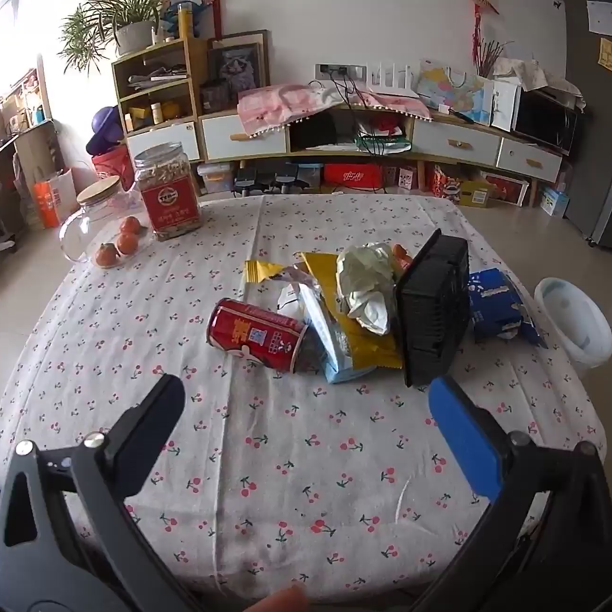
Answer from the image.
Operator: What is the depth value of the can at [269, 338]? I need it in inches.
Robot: 9.7
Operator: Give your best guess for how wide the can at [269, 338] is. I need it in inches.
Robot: 1.9
